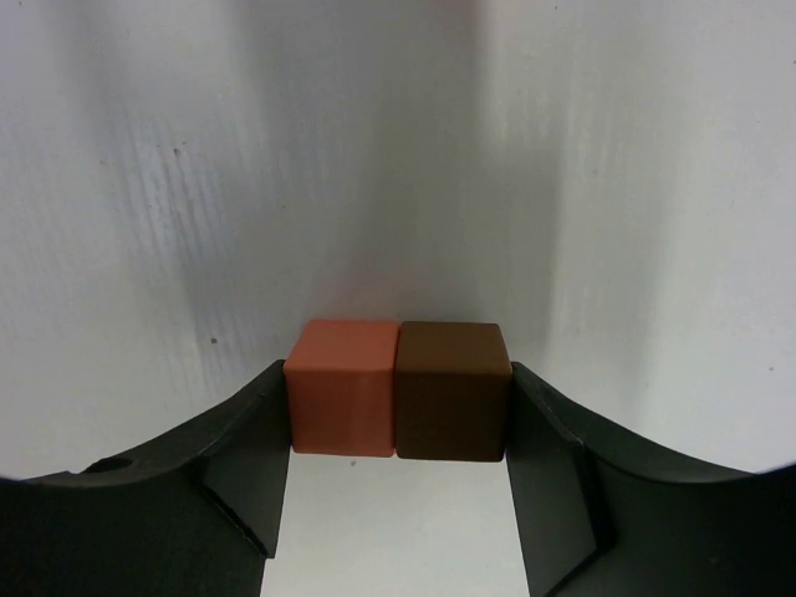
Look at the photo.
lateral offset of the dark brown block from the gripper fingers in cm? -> 1.4 right
